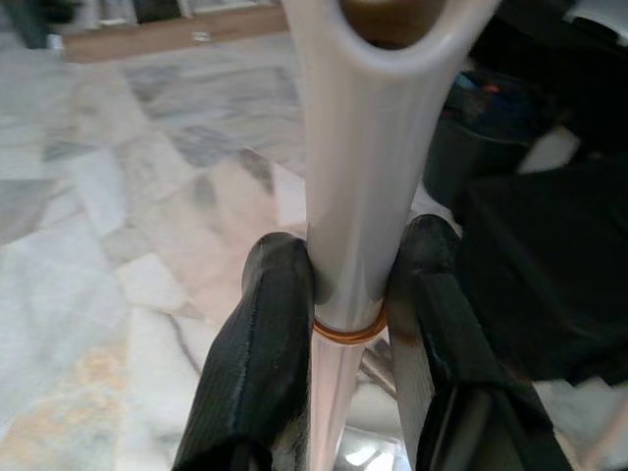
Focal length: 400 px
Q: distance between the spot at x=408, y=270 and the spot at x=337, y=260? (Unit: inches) Around 0.6 inches
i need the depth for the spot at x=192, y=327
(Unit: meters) Around 0.844 meters
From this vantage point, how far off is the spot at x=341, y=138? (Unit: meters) Around 0.064 meters
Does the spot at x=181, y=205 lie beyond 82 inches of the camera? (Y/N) N
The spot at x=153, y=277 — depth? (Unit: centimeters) Around 91.5 centimeters
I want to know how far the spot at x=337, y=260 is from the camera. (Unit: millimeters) Around 84 millimeters
